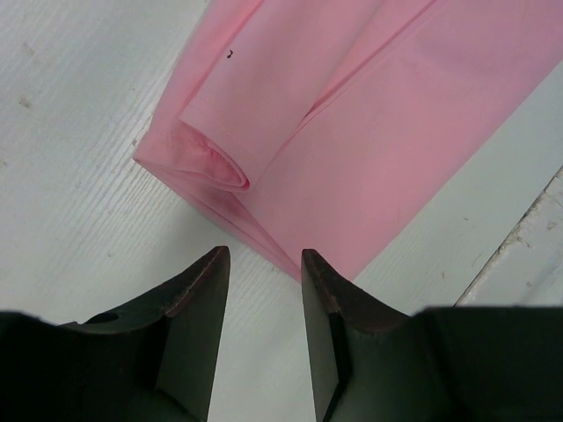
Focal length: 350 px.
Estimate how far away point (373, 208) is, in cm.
24.7
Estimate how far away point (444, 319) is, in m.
0.034
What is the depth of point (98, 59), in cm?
19.9
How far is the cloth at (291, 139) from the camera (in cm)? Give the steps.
Real size ≈ 24.2 cm
Endpoints: (142, 139), (486, 139)
Size in the image = 486 - 142 = 344 px
Distance from the camera = focal length * real size / size in the image = 350 * 24.2 / 344 = 24.6 cm
